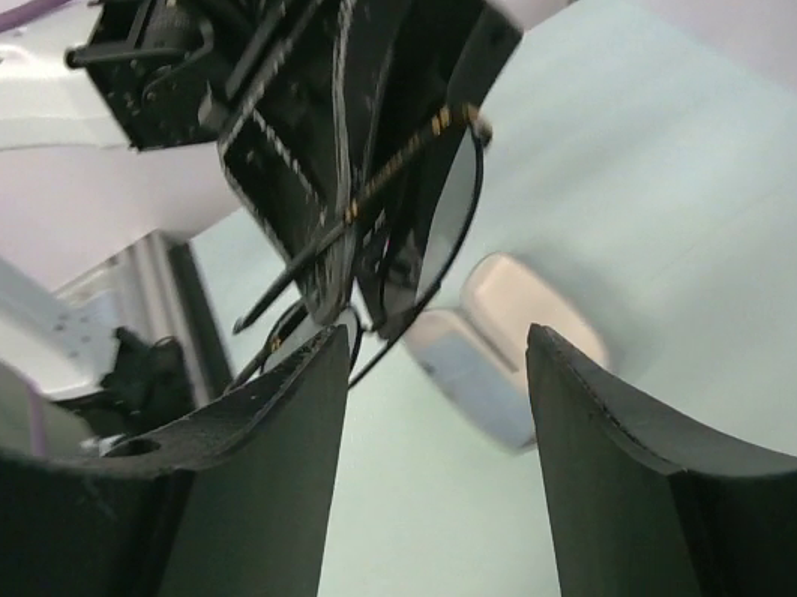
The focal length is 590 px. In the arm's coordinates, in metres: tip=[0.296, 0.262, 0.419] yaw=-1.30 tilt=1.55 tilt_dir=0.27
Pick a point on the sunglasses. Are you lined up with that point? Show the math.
Sunglasses: pixel (443, 212)
Where the gripper would land if lowered vertically: (569, 591)
Offset right in the image ~ 0.000 m
Offset up in the image ~ 0.051 m
Image right, in the arm's axes = (cos(yaw), sin(yaw)) = (cos(-1.30), sin(-1.30)) = (0.267, -0.964)
Image up, in the arm's axes = (-sin(yaw), cos(yaw)) = (0.964, 0.267)
Move = offset right * image right + offset up * image up = 0.000 * (0.267, -0.964) + 0.051 * (0.964, 0.267) = (0.049, 0.014) m
New position = tip + move = (0.296, 0.262) + (0.049, 0.014) = (0.345, 0.276) m
Length of the move = sqrt(0.049**2 + 0.014**2) = 0.051 m
Lined up (within 0.02 m)? 0.051 >= 0.02, so no
